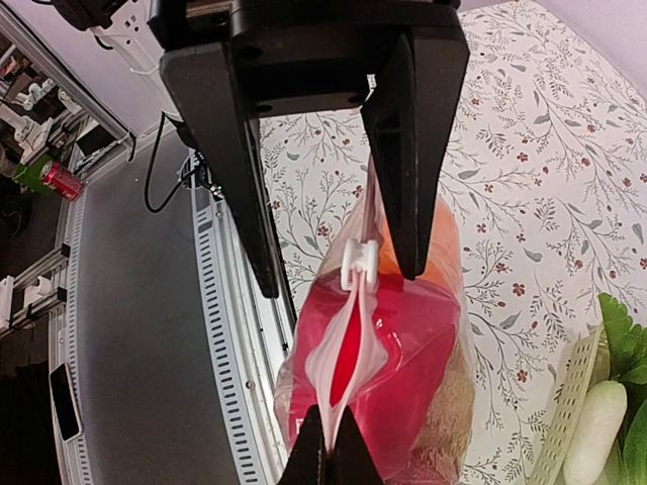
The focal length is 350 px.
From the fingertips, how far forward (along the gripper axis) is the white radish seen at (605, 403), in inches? It's 3.2 in.
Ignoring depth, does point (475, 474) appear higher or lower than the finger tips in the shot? Point (475, 474) is lower in the shot.
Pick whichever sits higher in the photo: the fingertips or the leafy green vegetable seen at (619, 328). In the photo, the leafy green vegetable seen at (619, 328) appears higher than the fingertips.
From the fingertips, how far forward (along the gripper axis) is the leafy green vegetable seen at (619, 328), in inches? It's 4.6 in.
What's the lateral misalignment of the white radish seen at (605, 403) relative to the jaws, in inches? Just about 10.9 in to the right.
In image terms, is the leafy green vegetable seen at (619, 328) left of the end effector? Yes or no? no
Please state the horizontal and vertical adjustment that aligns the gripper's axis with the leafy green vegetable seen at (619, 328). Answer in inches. It's 11.1 in to the right and 3.6 in down.
